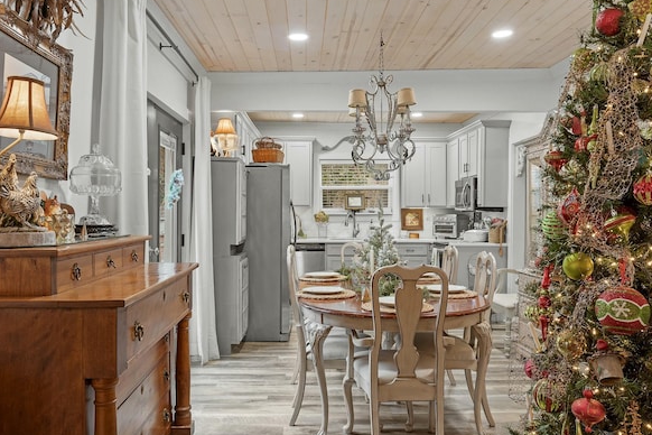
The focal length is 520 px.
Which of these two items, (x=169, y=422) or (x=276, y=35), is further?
(x=276, y=35)

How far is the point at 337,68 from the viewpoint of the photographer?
4.76 m

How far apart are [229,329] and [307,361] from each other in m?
1.55

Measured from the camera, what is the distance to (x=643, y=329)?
1364mm

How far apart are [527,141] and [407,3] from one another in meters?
2.88

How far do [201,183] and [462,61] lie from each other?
2.48m

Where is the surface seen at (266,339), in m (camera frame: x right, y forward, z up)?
(-0.60, 5.22, -1.22)

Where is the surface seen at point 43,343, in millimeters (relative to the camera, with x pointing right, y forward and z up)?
(-752, 1380, -335)

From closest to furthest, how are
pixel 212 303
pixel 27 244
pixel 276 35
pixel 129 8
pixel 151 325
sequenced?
pixel 27 244, pixel 151 325, pixel 129 8, pixel 276 35, pixel 212 303

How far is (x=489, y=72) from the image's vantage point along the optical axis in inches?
192

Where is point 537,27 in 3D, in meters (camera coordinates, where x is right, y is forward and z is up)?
(1.49, 3.72, 1.34)

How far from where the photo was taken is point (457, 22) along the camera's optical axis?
3.64m

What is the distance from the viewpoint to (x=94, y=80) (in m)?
2.61

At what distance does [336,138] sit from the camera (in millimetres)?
7537

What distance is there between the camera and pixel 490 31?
150 inches

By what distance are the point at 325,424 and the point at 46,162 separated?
6.41 feet

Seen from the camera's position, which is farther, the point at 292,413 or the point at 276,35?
the point at 276,35

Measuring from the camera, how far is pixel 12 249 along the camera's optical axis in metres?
1.42

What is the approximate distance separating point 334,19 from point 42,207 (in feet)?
8.14

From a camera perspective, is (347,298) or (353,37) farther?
(353,37)

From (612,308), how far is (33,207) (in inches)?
64.2

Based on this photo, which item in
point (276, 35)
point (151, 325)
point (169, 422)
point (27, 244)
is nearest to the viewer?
point (27, 244)

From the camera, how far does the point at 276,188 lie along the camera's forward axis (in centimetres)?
526
